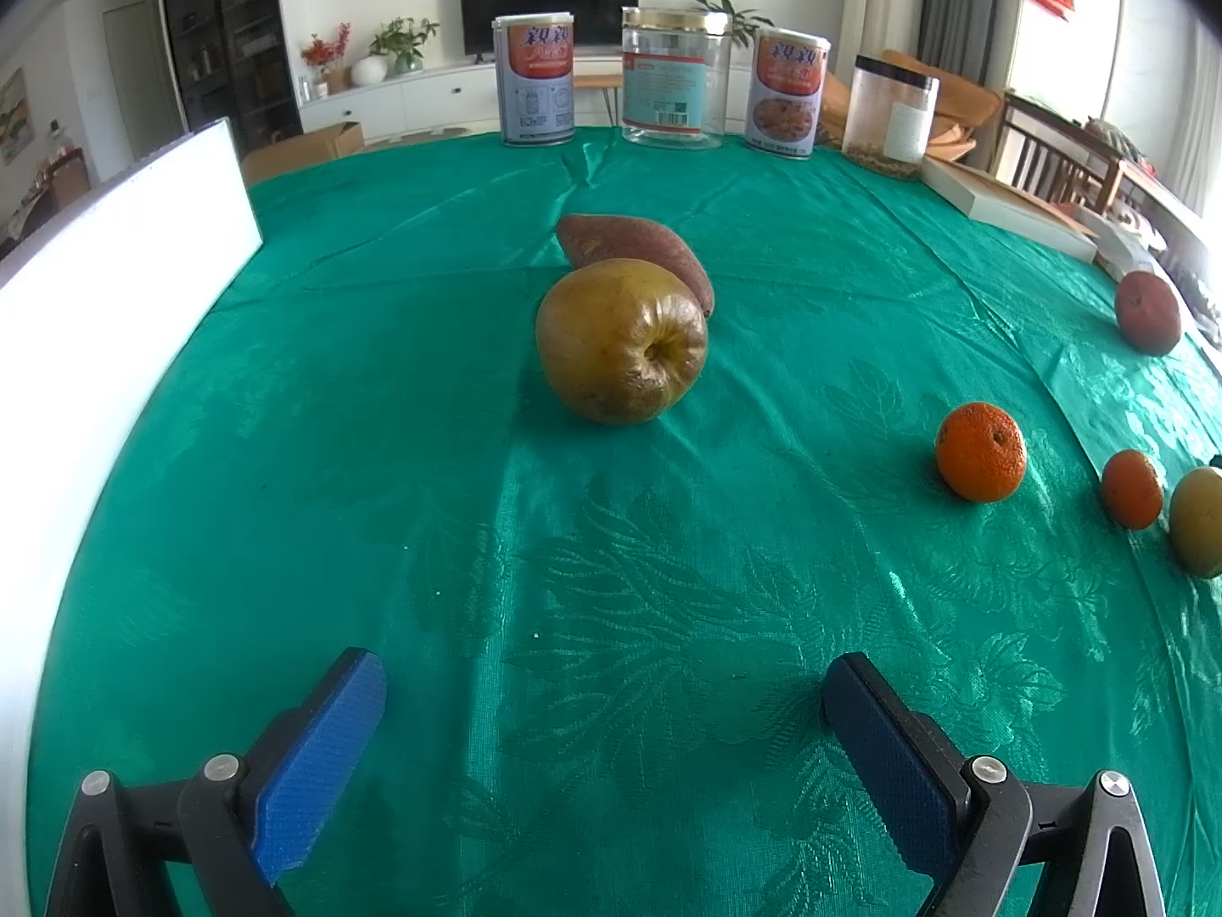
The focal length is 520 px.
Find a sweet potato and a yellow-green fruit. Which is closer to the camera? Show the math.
Sweet potato: pixel (588, 238), depth ≈ 17.5 cm
Yellow-green fruit: pixel (620, 334), depth ≈ 12.4 cm
Compare the depths: 12.4 < 17.5
Closer to the camera: yellow-green fruit
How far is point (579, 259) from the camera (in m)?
0.177
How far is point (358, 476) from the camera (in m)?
0.144
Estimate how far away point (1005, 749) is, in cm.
9.3
